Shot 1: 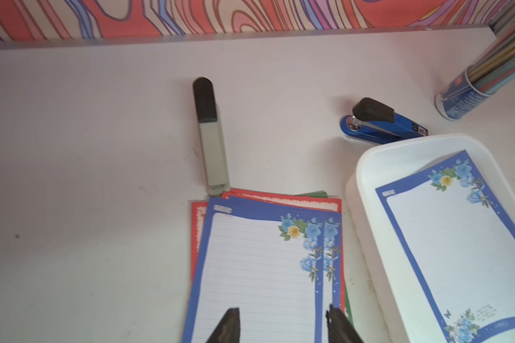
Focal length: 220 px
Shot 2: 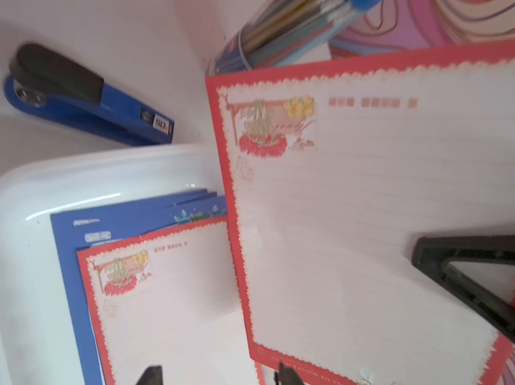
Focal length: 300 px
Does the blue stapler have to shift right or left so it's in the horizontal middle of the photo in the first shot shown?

Left

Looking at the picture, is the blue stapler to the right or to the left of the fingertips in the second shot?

Left

